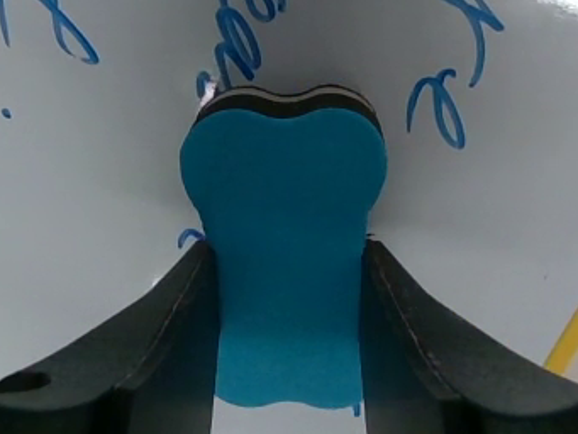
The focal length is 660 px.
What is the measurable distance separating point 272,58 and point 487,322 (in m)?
0.089

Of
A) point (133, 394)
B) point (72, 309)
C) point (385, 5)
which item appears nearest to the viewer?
point (133, 394)

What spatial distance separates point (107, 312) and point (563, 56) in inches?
5.24

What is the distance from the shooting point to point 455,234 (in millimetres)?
162

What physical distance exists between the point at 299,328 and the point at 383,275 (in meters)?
0.026

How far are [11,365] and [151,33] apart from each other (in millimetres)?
114

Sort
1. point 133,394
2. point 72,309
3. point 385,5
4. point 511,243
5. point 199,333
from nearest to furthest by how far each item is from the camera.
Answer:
1. point 133,394
2. point 199,333
3. point 385,5
4. point 511,243
5. point 72,309

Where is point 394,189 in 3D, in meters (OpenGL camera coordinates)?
(0.025, 0.007, -0.158)

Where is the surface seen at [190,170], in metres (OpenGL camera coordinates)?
(-0.018, 0.009, -0.122)

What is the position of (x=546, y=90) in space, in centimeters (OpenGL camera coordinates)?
(5.6, 2.8, -14.2)

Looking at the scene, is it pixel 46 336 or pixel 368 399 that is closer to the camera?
pixel 368 399

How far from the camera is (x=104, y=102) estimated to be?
154 mm

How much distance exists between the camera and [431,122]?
0.148 metres

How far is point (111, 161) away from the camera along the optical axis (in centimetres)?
16.2

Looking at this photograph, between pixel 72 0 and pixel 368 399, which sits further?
pixel 72 0

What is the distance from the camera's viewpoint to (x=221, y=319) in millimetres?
137

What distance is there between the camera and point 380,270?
0.403 ft

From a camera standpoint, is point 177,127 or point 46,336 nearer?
point 177,127

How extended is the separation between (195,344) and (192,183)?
1.21 inches

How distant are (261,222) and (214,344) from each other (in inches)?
1.03

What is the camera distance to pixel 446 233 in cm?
16.2

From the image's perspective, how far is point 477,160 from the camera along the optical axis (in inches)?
5.97

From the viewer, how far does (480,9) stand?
13.5 centimetres
